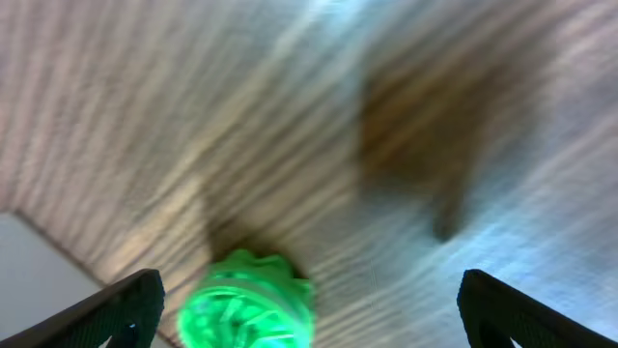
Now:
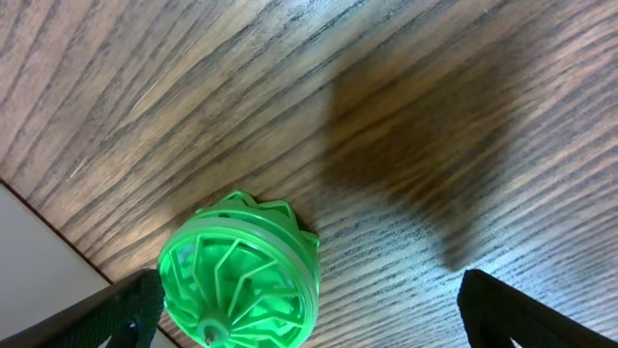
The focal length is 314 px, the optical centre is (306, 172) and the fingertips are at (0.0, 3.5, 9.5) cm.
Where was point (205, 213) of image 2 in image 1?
[216, 272]
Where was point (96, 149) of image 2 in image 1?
[131, 222]
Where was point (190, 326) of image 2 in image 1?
out of view
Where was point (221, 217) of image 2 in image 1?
[228, 277]
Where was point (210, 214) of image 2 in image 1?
[220, 273]
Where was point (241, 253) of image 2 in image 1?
[243, 305]
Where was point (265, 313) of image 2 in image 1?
out of view
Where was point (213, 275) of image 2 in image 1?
[223, 324]
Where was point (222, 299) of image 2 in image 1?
[231, 341]
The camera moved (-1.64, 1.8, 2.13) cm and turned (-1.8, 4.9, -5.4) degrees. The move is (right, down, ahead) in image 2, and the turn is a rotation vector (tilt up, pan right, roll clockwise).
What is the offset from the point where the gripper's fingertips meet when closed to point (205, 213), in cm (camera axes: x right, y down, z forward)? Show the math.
In image 1: (216, 272)
Lens distortion: small
Without the rotation = (216, 272) rotated by (1.8, -4.9, 5.4) degrees = (178, 254)
Parallax in y = 254 − 213 = 41 px
Pixels from centre = 254 − 172 = 82 px
Depth = (focal length × move down − pixels from centre × move ahead) / parallax = (314 × 1.8 − 82 × 2.13) / 41 = (565.2 − 174.66) / 41 = 390.54 / 41 = 9.5 cm
Right of the camera = (x − centre x) × depth / focal length = (205 − 306) × 9.5 / 314 = -3.1 cm
Down from the camera = (y − centre y) × depth / focal length = (213 − 172) × 9.5 / 314 = 1.2 cm
Offset = (right, down, depth) − fingertips = (-3.1, 1.2, 9.5) − (0.0, 3.5, 9.5) = (-3.1, -2.3, 0.0) cm
Would the fingertips close on that exact spot? no
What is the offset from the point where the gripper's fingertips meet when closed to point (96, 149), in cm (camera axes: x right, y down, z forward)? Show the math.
In image 1: (131, 222)
Lens distortion: small
Without the rotation = (131, 222) rotated by (1.8, -4.9, 5.4) degrees = (91, 196)
Parallax in y = 196 − 149 = 47 px
Pixels from centre = 196 − 172 = 24 px
Depth = (focal length × move down − pixels from centre × move ahead) / parallax = (314 × 1.8 − 24 × 2.13) / 47 = (565.2 − 51.12) / 47 = 514.08 / 47 = 10.9 cm
Right of the camera = (x − centre x) × depth / focal length = (96 − 306) × 10.9 / 314 = -7.3 cm
Down from the camera = (y − centre y) × depth / focal length = (149 − 172) × 10.9 / 314 = -0.8 cm
Offset = (right, down, depth) − fingertips = (-7.3, -0.8, 10.9) − (0.0, 3.5, 9.5) = (-7.3, -4.3, 1.4) cm
Would the fingertips close on that exact spot? no
